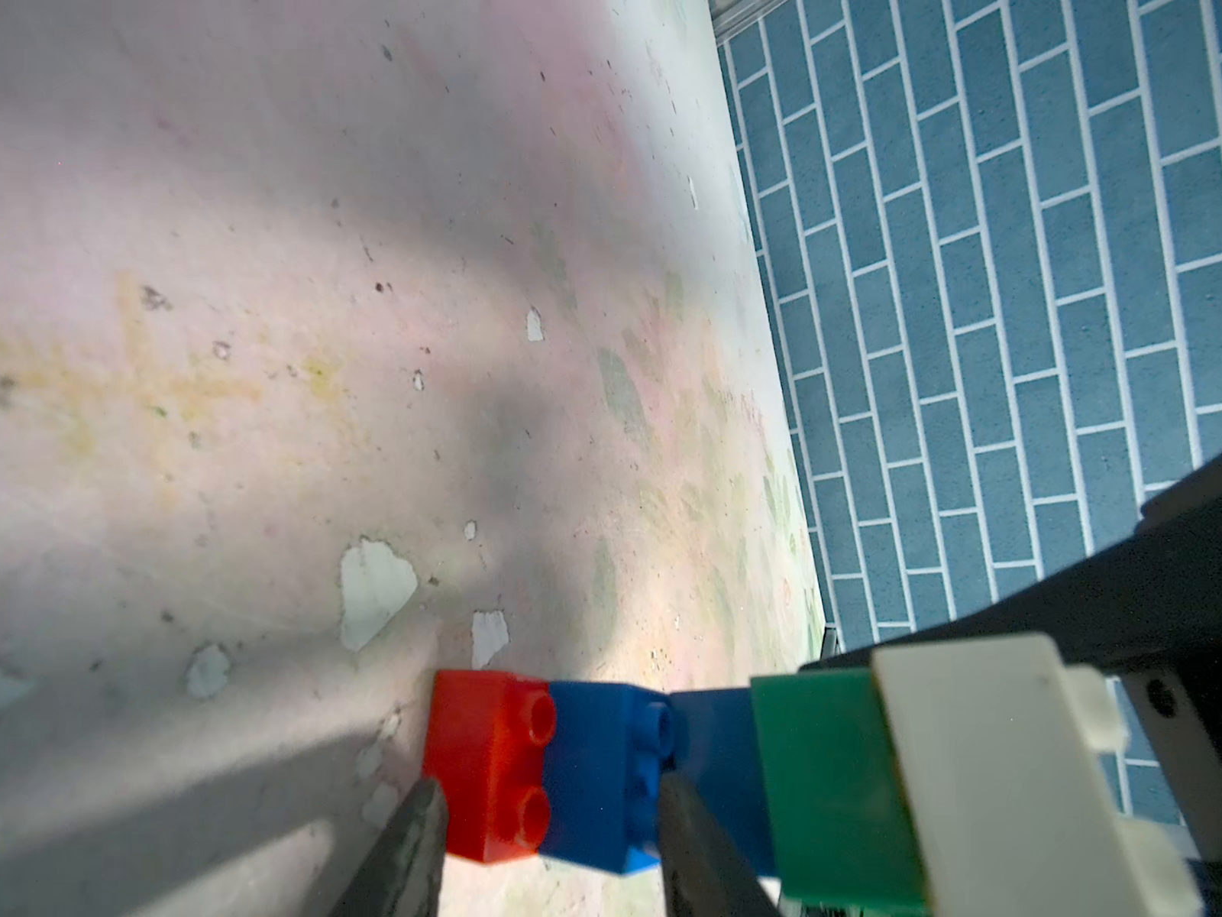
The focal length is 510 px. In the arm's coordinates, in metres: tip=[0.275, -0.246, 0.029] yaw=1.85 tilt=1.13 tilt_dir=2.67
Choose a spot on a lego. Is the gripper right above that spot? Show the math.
Lego: pixel (824, 778)
Spot straight below the gripper: (550, 782)
Error right in the picture ≈ 0.008 m
Error up in the picture ≈ 0.005 m
Picture right, in the arm's axes = (cos(yaw), sin(yaw)) = (cos(1.85), sin(1.85)) = (-0.276, 0.961)
Picture up, in the arm's axes = (-sin(yaw), cos(yaw)) = (-0.961, -0.276)
Move = error right · picture right + error up · picture up = 0.008 · (-0.276, 0.961) + 0.005 · (-0.961, -0.276) = (-0.007, 0.006) m
Target = tip + move = (0.275, -0.246) + (-0.007, 0.006) = (0.268, -0.240) m
Distance to move = √((-0.007)² + 0.006²) = 0.009 m
Lined up (within 0.02 m)? 0.009 < 0.02, so yes
